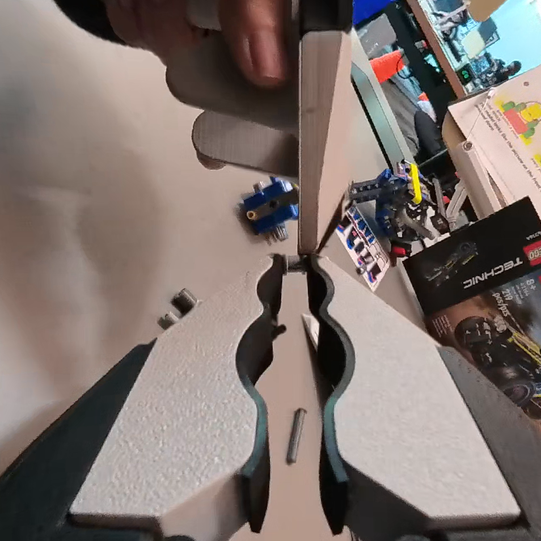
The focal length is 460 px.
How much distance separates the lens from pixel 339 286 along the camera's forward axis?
113 mm

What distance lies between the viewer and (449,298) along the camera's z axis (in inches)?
18.14

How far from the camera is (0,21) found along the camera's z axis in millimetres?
221

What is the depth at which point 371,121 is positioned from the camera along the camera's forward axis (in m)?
0.689

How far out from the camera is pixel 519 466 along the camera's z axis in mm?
66

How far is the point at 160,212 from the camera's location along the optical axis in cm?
24.3
